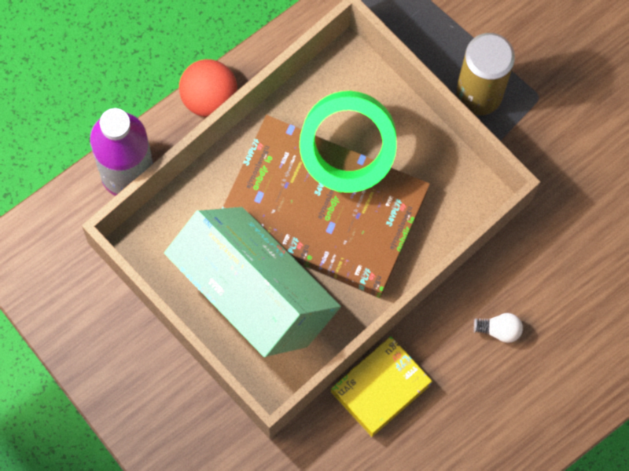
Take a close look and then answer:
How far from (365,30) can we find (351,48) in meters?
0.04

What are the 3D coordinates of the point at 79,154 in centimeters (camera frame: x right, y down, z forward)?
(-34.7, -12.0, 304.8)

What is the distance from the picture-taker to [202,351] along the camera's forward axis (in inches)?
86.18

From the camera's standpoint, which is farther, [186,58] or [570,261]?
[186,58]

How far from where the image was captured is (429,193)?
2313 millimetres

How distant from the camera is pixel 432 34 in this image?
236.6 centimetres

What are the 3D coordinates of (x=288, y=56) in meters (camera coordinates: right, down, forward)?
(-0.028, -0.198, 2.276)

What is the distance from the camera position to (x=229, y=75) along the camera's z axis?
2.29 metres

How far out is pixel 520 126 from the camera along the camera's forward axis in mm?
2339

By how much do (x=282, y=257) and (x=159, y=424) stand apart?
22.9 centimetres

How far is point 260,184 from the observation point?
228.1 centimetres

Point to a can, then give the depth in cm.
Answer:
[485, 73], 221.2 cm

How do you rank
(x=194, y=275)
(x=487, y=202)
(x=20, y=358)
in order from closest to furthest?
(x=194, y=275)
(x=487, y=202)
(x=20, y=358)

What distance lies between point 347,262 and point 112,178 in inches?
10.74

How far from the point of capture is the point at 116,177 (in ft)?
7.31

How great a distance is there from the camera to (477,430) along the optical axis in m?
2.25

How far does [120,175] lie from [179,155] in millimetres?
74

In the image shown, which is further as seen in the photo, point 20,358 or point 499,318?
point 20,358
